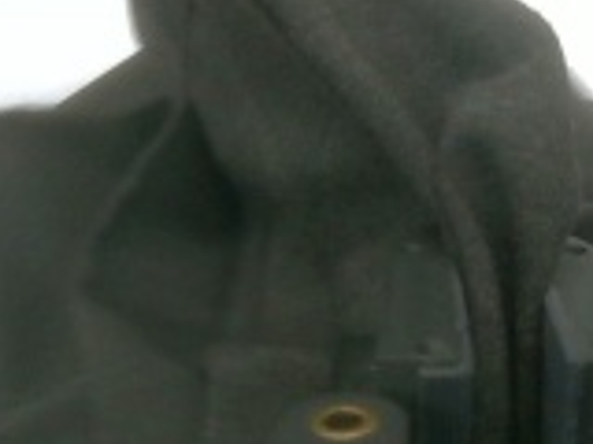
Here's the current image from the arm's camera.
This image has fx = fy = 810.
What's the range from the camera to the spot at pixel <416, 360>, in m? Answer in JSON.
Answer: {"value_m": 0.078}
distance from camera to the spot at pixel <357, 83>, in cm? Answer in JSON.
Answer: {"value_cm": 12.3}
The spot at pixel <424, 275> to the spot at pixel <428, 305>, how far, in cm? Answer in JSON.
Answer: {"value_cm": 1.0}
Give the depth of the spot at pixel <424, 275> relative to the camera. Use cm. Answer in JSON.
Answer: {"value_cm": 9.8}
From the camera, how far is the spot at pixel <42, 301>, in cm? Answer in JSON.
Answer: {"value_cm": 26.3}
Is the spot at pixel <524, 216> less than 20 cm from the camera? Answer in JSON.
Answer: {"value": true}
